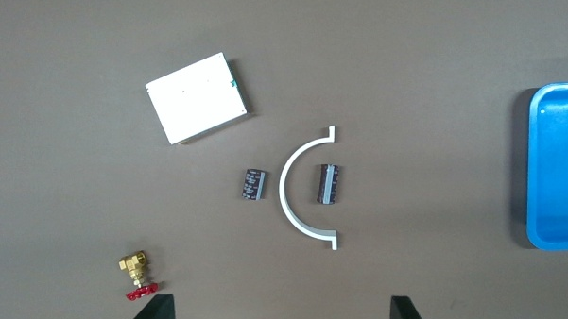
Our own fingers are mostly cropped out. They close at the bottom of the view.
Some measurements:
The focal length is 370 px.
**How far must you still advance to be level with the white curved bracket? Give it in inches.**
17.0

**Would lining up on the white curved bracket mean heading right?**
Yep

